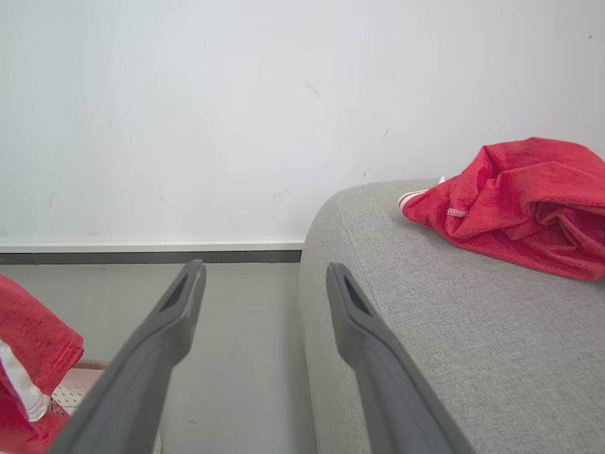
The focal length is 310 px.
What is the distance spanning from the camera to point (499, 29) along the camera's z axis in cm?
61.5

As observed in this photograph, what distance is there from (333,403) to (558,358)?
180 millimetres

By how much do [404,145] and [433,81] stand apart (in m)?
0.13

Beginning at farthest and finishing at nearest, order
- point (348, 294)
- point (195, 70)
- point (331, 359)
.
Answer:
point (195, 70) → point (331, 359) → point (348, 294)

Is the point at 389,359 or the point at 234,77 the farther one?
the point at 234,77

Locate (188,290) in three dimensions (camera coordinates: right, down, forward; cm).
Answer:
(-3.5, 1.9, 9.0)

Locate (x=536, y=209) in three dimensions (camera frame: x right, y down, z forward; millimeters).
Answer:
(198, -14, 277)

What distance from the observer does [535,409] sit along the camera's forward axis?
186mm

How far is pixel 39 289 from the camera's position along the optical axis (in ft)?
2.27

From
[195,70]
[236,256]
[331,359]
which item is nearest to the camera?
[331,359]

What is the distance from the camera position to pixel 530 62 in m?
0.65

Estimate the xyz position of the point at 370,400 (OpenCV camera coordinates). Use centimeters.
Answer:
(1.5, 3.9, 6.8)

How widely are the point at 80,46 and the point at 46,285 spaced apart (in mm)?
569

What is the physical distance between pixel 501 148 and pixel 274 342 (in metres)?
0.51

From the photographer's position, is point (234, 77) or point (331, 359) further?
point (234, 77)

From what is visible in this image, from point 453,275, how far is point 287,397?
0.38 metres

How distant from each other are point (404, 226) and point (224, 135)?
0.46 meters

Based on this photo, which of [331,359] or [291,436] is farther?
[291,436]

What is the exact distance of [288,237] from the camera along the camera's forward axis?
2.664ft

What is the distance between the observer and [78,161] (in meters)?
0.65

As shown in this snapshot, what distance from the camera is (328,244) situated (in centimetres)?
41.1

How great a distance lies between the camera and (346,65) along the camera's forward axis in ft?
2.04

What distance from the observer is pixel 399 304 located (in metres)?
0.28
